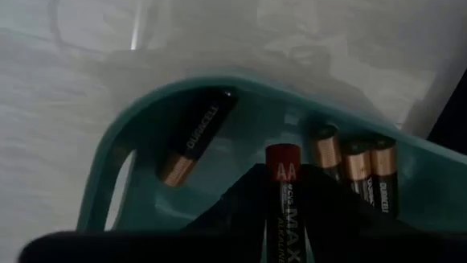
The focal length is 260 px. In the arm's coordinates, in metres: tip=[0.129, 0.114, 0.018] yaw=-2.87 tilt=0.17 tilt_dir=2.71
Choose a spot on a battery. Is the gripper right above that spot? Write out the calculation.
Battery: pixel (384, 149)
Spot straight below the gripper: (284, 171)
Offset right in the image ≈ 0.052 m
Offset up in the image ≈ 0.000 m
Image right, in the arm's axes = (cos(yaw), sin(yaw)) = (cos(-2.87), sin(-2.87)) = (-0.963, -0.268)
Image up, in the arm's axes = (-sin(yaw), cos(yaw)) = (0.268, -0.963)
Move = offset right × image right + offset up × image up = 0.052 × (-0.963, -0.268) + 0.000 × (0.268, -0.963) = (-0.050, -0.014) m
Target = tip + move = (0.129, 0.114) + (-0.050, -0.014) = (0.079, 0.100) m
Length of the move = √((-0.050)² + (-0.014)²) = 0.052 m
Lined up (within 0.02 m)? 0.052 ≥ 0.02, so no
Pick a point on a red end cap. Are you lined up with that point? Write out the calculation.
Red end cap: pixel (283, 154)
Spot straight below the gripper: (284, 171)
Offset right in the image ≈ -0.003 m
Offset up in the image ≈ 0.015 m
Image right, in the arm's axes = (cos(yaw), sin(yaw)) = (cos(-2.87), sin(-2.87)) = (-0.963, -0.268)
Image up, in the arm's axes = (-sin(yaw), cos(yaw)) = (0.268, -0.963)
Move = offset right × image right + offset up × image up = -0.003 × (-0.963, -0.268) + 0.015 × (0.268, -0.963) = (0.007, -0.014) m
Target = tip + move = (0.129, 0.114) + (0.007, -0.014) = (0.136, 0.100) m
Length of the move = √(0.007² + (-0.014)²) = 0.016 m
Lined up (within 0.02 m)? 0.016 < 0.02, so yes
